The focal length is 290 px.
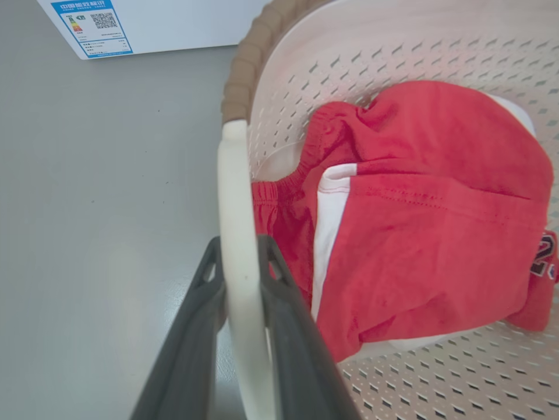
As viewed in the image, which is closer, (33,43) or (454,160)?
(454,160)

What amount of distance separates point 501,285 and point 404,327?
0.208 feet

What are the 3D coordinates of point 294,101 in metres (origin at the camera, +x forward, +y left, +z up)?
(0.178, -0.009, 0.067)

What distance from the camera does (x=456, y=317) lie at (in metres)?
0.182

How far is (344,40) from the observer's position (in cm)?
15.4

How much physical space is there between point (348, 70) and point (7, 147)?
0.538 metres

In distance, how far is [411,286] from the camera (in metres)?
0.173

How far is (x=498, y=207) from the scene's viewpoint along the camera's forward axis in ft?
0.588

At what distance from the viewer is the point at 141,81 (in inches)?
17.68

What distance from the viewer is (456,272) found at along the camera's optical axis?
0.580ft

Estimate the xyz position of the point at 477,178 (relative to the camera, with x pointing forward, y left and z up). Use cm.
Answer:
(19.1, -12.3, 2.0)

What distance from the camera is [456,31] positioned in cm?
16.8

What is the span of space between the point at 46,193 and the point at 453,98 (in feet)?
1.740

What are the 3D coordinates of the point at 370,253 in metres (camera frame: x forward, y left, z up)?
(0.171, -0.051, -0.025)

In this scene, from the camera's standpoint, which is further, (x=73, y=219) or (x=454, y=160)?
(x=73, y=219)

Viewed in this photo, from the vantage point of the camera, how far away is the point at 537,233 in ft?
0.608

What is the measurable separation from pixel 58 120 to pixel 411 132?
51.7 centimetres

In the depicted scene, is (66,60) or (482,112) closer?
(482,112)

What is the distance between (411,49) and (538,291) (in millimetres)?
185

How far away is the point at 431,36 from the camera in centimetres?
16.9

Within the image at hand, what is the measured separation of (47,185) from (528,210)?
0.568 meters
